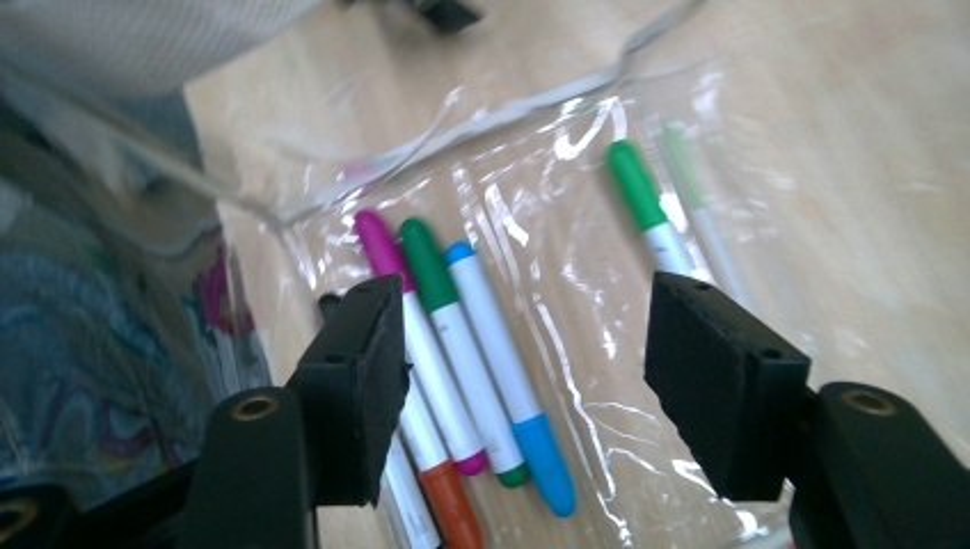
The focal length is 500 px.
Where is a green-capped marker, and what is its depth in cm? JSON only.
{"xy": [422, 252], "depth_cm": 23.7}
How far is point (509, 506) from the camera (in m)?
0.236
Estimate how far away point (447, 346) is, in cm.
23.2
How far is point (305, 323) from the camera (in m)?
0.247
